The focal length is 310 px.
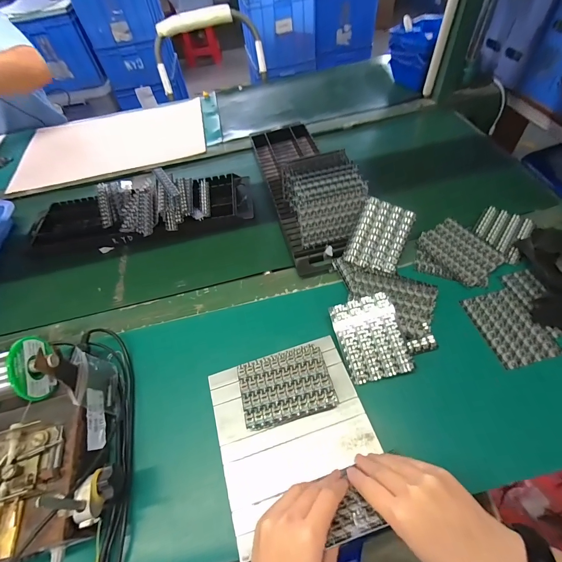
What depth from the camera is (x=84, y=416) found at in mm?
353

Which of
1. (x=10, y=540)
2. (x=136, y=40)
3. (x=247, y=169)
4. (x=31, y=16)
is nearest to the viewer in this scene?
(x=10, y=540)

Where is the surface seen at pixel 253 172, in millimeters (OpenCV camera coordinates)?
(-61, -242, 686)

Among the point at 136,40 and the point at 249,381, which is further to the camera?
the point at 136,40

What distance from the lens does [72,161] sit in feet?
2.665

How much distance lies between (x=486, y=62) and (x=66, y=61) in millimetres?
2303

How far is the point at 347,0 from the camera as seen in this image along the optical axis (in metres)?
1.863

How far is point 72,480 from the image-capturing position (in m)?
0.311

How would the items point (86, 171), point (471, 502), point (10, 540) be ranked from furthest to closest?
point (86, 171)
point (10, 540)
point (471, 502)

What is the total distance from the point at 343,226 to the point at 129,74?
2.291 metres

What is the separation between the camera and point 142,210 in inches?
23.58

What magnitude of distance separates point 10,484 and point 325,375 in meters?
0.342

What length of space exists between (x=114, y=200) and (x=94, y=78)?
2.006 m

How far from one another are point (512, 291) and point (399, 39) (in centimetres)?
72.1

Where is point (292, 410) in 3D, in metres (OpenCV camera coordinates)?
(0.014, 0.156, 0.370)

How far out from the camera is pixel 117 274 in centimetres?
56.4

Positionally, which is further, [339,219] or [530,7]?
[530,7]

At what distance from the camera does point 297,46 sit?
201.3 cm

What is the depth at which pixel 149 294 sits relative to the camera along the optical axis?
0.533 metres

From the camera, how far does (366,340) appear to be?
0.419 metres

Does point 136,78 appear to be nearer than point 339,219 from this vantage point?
No

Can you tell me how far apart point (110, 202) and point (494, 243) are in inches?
28.70

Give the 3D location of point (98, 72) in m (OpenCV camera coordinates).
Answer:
(-1.189, -1.360, 2.008)
